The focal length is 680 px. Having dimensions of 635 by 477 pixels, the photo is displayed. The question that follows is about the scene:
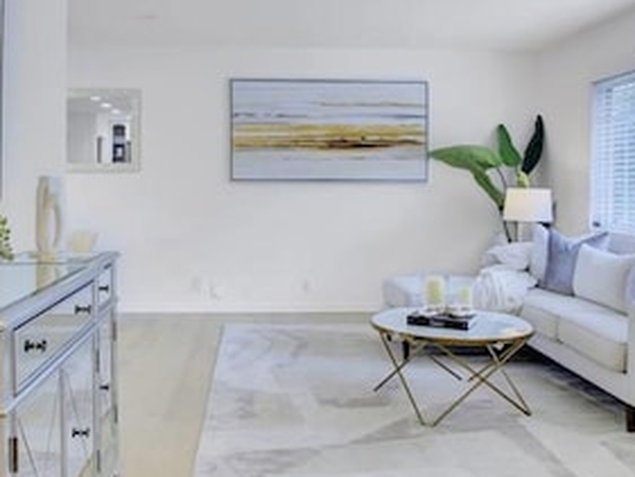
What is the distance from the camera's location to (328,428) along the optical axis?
3.21 m

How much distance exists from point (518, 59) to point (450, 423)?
414cm

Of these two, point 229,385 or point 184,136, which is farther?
point 184,136

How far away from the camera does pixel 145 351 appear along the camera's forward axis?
4639mm

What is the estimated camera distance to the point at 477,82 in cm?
631

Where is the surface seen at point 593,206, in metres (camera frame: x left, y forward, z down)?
(-2.16, 5.54, -0.26)

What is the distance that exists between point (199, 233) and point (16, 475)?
15.7ft

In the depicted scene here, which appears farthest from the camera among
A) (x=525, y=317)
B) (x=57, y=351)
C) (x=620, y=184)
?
(x=620, y=184)

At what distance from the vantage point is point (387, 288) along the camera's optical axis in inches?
203

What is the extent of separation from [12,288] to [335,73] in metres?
4.90

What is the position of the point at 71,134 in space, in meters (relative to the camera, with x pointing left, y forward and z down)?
(2.23, 5.97, -0.94)

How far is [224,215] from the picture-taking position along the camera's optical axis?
20.1ft

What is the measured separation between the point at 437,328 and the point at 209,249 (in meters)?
3.14

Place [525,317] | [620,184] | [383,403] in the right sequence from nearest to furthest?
[383,403] → [525,317] → [620,184]

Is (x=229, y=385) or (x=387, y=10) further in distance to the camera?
(x=387, y=10)

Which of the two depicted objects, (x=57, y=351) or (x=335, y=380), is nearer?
(x=57, y=351)

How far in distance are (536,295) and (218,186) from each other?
2.89 m

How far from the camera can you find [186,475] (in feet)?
8.86

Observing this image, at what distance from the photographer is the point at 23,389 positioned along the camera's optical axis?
4.53ft

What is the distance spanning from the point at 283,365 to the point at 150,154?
8.65 feet

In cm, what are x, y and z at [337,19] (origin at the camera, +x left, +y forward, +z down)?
(-14, 504, -164)

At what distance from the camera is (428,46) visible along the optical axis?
609cm

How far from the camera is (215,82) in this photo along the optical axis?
6.00 metres
